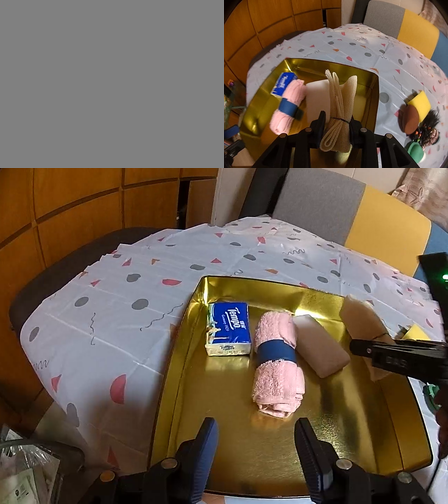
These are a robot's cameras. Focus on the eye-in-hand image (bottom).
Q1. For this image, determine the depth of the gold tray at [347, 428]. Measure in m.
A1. ~0.228 meters.

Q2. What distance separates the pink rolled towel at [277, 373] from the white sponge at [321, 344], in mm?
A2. ~96 millimeters.

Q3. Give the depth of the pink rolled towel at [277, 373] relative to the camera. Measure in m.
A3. ~0.209 meters.

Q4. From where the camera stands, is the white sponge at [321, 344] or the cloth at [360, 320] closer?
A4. The cloth.

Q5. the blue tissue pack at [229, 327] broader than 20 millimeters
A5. Yes.

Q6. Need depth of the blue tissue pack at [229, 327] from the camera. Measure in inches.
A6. ~9.9 inches.

